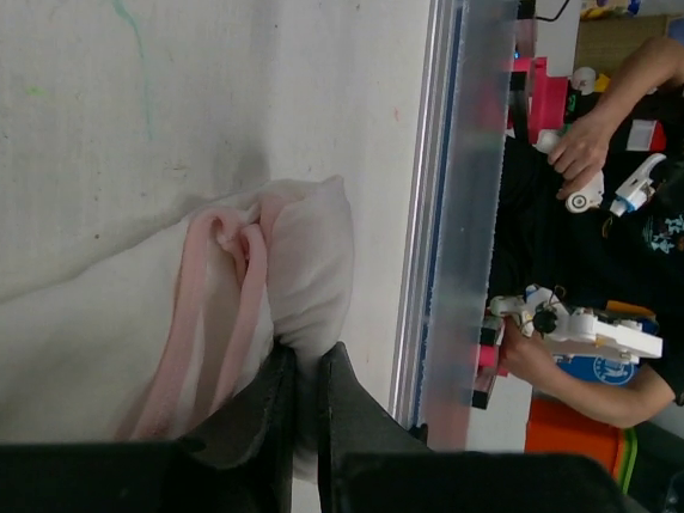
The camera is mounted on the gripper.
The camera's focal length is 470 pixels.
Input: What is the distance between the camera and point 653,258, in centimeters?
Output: I'd estimate 86.9 cm.
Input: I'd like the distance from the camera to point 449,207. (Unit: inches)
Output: Estimated at 15.5 in.
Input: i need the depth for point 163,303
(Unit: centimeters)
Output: Estimated at 9.7 cm.
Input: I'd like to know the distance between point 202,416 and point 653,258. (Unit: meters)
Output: ~0.982 m
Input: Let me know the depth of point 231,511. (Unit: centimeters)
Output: That's 5.2 cm.
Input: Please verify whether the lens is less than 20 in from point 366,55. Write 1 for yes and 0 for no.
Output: 1
